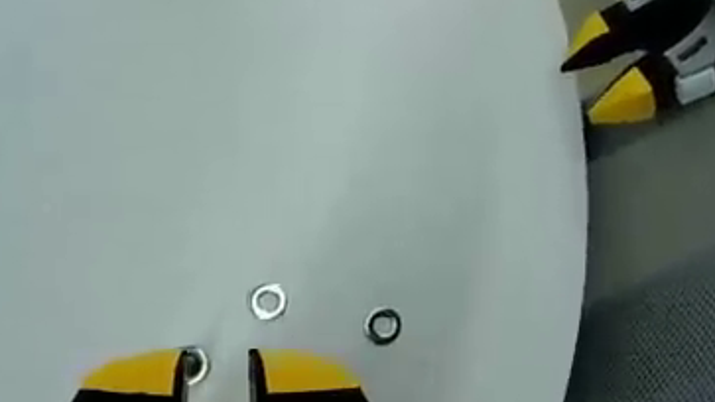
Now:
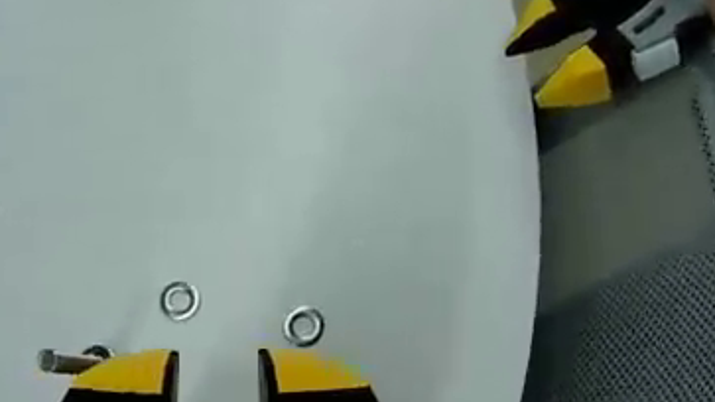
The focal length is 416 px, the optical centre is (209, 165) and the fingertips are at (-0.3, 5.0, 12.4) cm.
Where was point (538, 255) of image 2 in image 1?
[583, 262]
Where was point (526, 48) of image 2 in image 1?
[580, 65]
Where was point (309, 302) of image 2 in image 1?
[383, 302]
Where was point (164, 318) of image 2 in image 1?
[251, 319]
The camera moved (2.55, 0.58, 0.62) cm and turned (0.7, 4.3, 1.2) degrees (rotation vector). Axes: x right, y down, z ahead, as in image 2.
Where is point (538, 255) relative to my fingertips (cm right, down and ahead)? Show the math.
In image 1: (583, 262)
Lens distortion: too large to triangulate
Depth by eye ≈ 18.0 cm
Right of the camera ≈ 19.0 cm
Down from the camera ≈ 5.2 cm
From the fingertips = (right, down, depth) - fingertips = (19.0, 5.2, 18.0) - (-0.3, 5.0, 12.4) = (19.3, 0.2, 5.6) cm
Would closing now pinch that exact spot? no
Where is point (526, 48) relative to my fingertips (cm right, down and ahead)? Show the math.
In image 1: (580, 65)
Lens distortion: too large to triangulate
Depth by eye ≈ 20.1 cm
Right of the camera ≈ 20.4 cm
Down from the camera ≈ -7.5 cm
From the fingertips = (right, down, depth) - fingertips = (20.4, -7.5, 20.1) - (-0.3, 5.0, 12.4) = (20.7, -12.5, 7.7) cm
Would closing now pinch that exact spot? no
